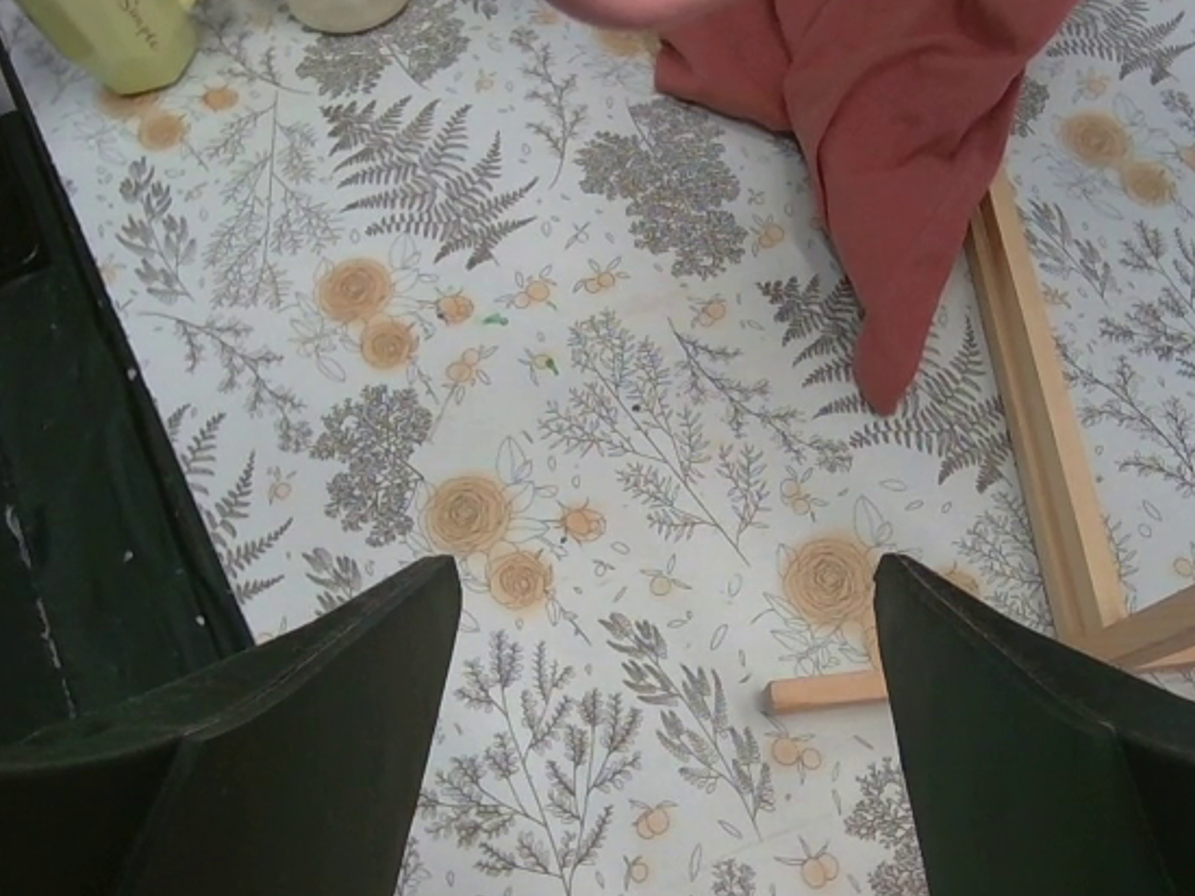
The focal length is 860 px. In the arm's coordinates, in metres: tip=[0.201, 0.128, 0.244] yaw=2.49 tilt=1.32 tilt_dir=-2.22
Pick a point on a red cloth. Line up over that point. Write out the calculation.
Red cloth: at (885, 55)
Going straight down, the gripper lands at: (671, 748)
Gap right in the picture ≈ 0.110 m
Gap up in the picture ≈ 0.332 m
Picture right, in the arm's axes = (cos(yaw), sin(yaw)) = (cos(2.49), sin(2.49)) = (-0.795, 0.606)
Picture up, in the arm's axes = (-sin(yaw), cos(yaw)) = (-0.606, -0.795)
Move = gap right * picture right + gap up * picture up = 0.110 * (-0.795, 0.606) + 0.332 * (-0.606, -0.795) = (-0.289, -0.197) m
New position = tip + move = (0.201, 0.128) + (-0.289, -0.197) = (-0.088, -0.069) m
Distance to move = sqrt((-0.289)^2 + (-0.197)^2) = 0.350 m
Lined up before moving (within 0.02 m)? 0.350 >= 0.02, so no
